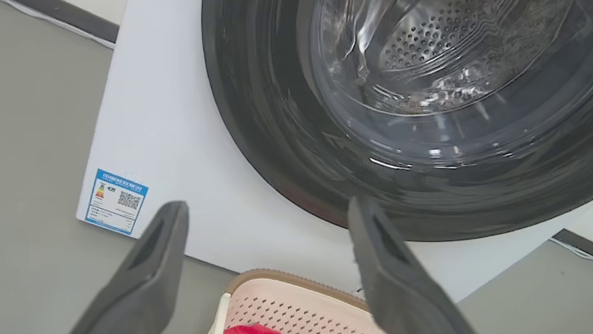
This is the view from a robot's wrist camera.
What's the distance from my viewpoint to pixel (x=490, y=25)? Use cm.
The camera is 46.7 cm from pixel (x=490, y=25).
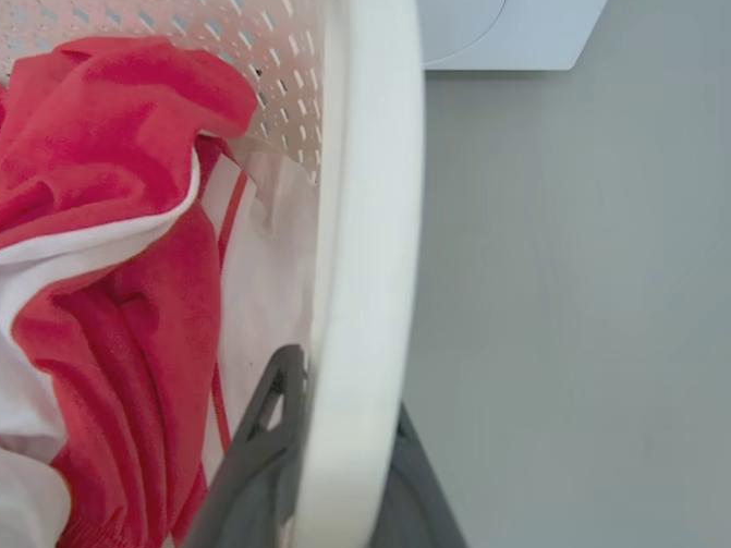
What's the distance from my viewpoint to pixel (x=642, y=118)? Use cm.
The camera is 30.4 cm from pixel (x=642, y=118).
